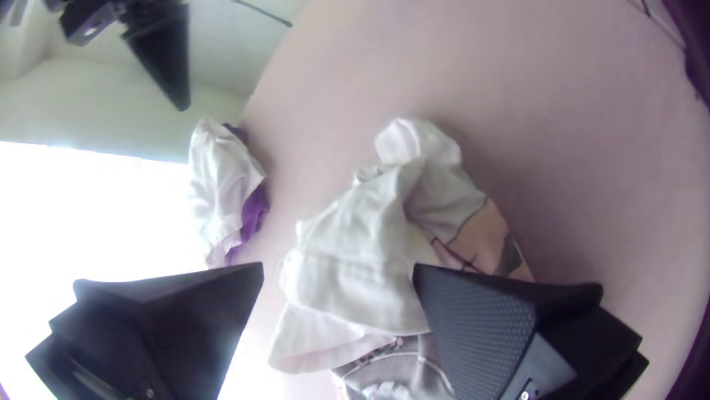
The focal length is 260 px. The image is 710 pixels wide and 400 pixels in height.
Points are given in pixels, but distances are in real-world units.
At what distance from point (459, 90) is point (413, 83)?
0.05 metres

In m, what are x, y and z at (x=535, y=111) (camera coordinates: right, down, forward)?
(0.161, -0.076, 0.150)

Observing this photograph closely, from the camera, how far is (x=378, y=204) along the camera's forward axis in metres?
0.12

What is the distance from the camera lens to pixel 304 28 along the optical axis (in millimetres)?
397

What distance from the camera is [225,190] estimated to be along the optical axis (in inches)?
14.15

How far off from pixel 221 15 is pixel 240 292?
54.15 inches

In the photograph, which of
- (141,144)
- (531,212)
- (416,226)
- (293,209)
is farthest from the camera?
(141,144)

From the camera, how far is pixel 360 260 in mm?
116

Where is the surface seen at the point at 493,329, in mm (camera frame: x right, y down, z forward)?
(42, 33, 53)

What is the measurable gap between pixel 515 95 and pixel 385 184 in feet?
0.51

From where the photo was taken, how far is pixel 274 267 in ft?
1.22

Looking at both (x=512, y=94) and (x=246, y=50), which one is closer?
(x=512, y=94)

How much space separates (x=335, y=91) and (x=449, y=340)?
31.6 cm

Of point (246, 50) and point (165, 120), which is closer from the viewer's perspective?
point (165, 120)

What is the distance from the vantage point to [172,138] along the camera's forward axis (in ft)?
2.94

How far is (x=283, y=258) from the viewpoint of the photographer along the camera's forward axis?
1.173ft

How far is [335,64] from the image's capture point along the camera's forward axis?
32.2 cm
